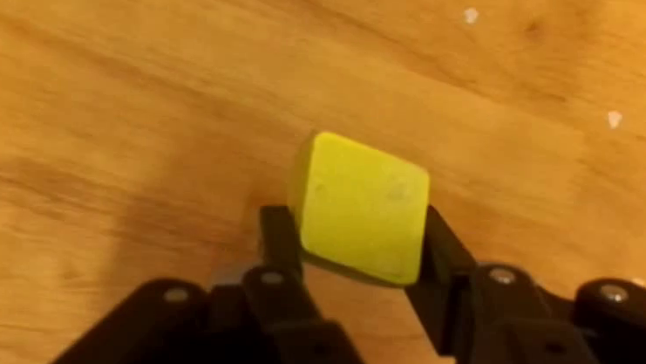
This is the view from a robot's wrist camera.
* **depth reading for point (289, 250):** 140 mm.
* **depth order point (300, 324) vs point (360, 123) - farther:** Point (360, 123).
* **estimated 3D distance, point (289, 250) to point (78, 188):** 133 mm.
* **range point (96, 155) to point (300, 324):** 166 mm.
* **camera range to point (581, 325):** 126 mm.
